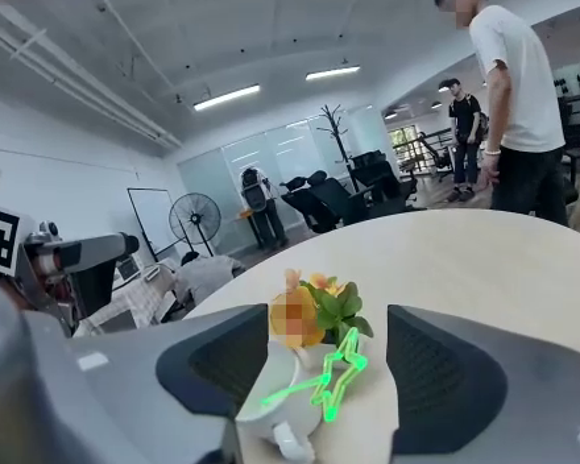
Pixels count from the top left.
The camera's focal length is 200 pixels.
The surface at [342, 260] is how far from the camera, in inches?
Estimated at 23 in.
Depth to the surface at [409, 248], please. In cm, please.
Maybe 48 cm.
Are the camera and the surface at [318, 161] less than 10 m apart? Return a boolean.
True
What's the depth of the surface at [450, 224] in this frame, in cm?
Depth: 47 cm.
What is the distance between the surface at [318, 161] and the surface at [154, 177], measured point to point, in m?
The distance is about 3.55 m.
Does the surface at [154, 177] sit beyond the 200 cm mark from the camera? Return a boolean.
True
